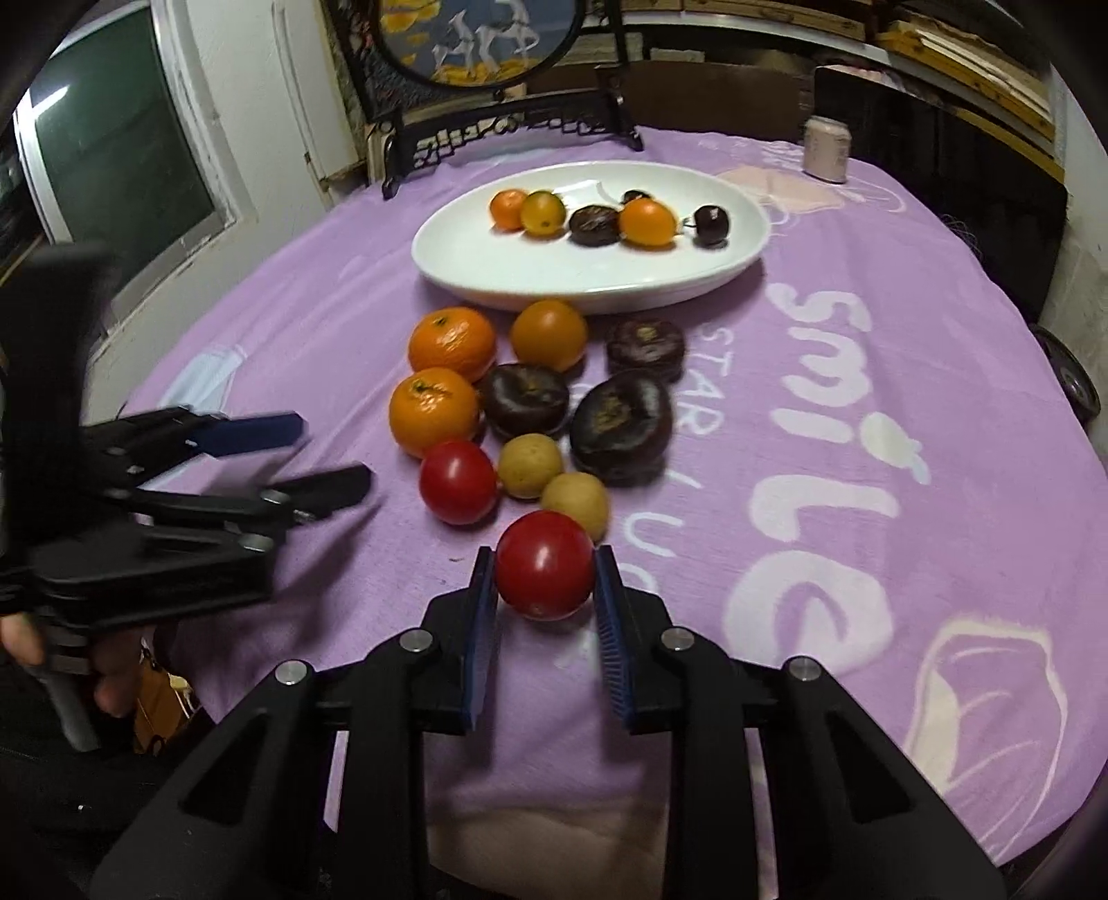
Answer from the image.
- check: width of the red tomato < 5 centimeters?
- Yes.
